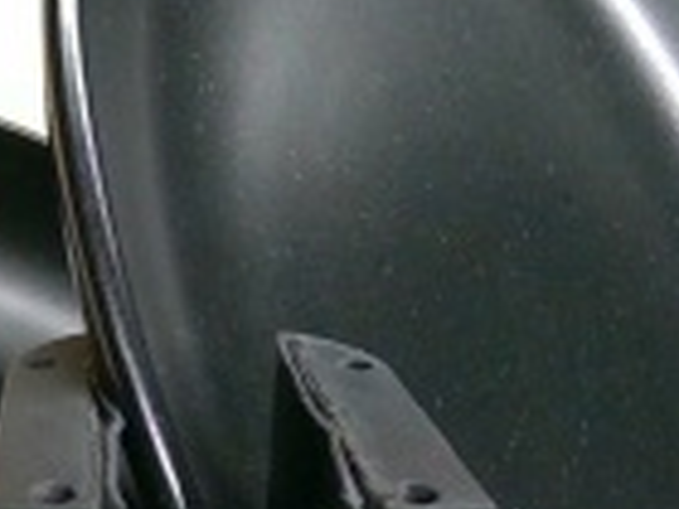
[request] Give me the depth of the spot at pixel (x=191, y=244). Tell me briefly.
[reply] Somewhere near 135 mm.
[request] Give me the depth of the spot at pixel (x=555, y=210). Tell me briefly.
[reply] Somewhere near 218 mm.
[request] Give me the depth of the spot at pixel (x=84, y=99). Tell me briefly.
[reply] Somewhere near 103 mm.
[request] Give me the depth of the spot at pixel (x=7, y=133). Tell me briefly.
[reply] Somewhere near 220 mm.
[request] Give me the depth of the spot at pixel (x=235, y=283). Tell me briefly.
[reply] Somewhere near 144 mm.
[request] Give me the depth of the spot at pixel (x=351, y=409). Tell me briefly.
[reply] Somewhere near 92 mm.
